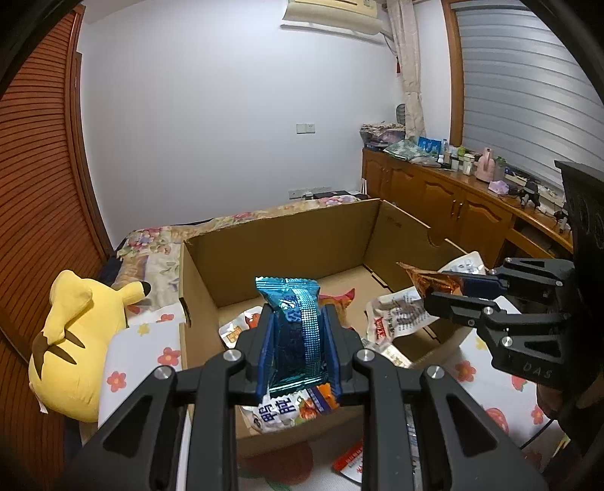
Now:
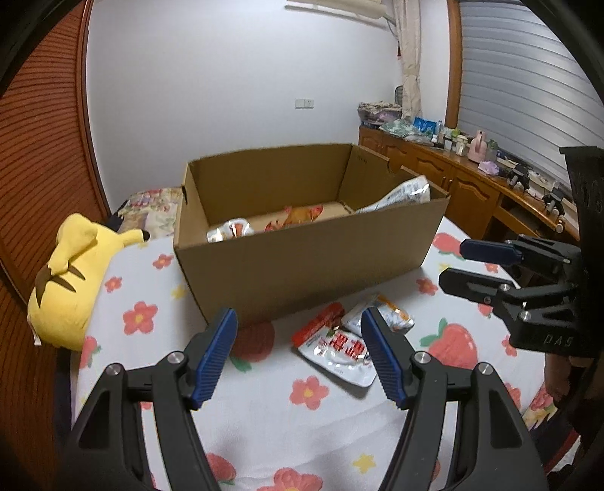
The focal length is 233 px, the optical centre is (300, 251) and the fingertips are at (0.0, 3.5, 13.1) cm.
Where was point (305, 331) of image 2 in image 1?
[347, 455]
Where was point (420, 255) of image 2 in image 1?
[460, 337]
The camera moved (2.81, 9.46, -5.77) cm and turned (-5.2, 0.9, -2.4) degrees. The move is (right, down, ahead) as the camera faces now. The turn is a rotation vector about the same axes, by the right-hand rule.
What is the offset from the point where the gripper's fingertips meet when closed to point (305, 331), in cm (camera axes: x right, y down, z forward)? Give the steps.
In image 1: (347, 455)
Lens distortion: too large to triangulate
Depth by eye ~ 22.2 cm
Right of the camera ~ 0.4 cm
Down from the camera ~ 8.0 cm
Offset = (right, down, depth) - fingertips = (0.4, 8.0, 22.2) - (0.0, 3.5, 13.1) = (0.4, 4.5, 9.1) cm
Between the fingers? no
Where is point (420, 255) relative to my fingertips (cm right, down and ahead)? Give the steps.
In image 1: (460, 337)
Lens distortion: too large to triangulate
Depth by eye ~ 29.7 cm
Right of the camera ~ 16.9 cm
Down from the camera ~ 0.7 cm
Offset = (right, down, depth) - fingertips = (16.9, 0.7, 29.7) - (0.0, 3.5, 13.1) = (16.9, -2.8, 16.6) cm
Between the fingers? no
